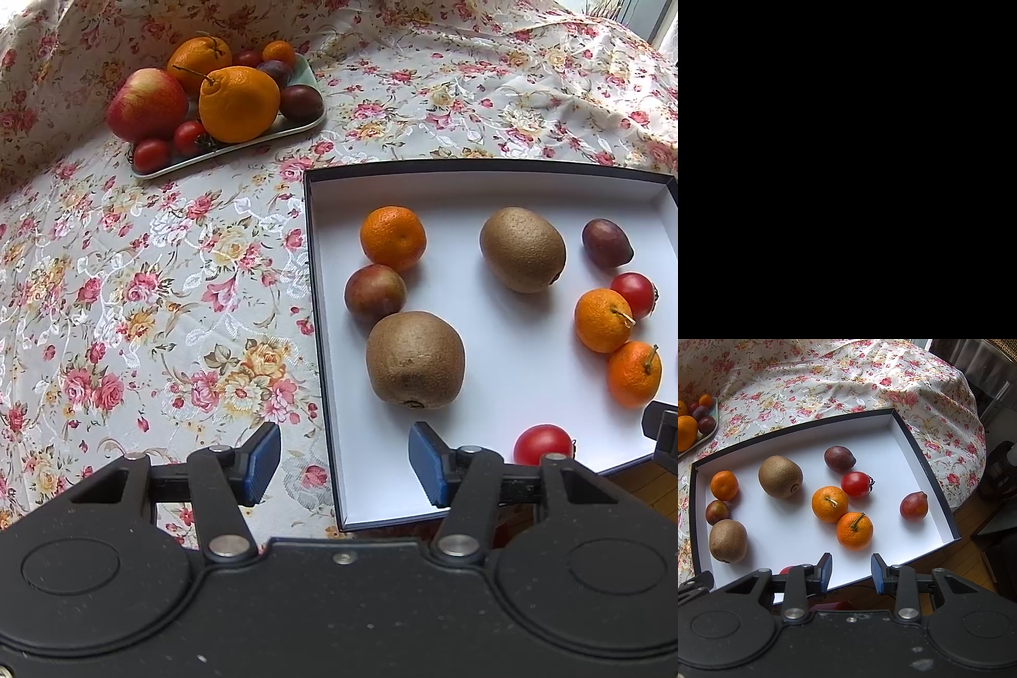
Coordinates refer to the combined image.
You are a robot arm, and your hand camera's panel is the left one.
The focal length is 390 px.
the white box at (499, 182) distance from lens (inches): 9.8
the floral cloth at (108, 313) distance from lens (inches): 10.0
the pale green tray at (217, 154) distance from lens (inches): 11.4
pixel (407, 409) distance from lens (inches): 8.8
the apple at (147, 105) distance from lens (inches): 10.0
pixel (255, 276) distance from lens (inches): 10.1
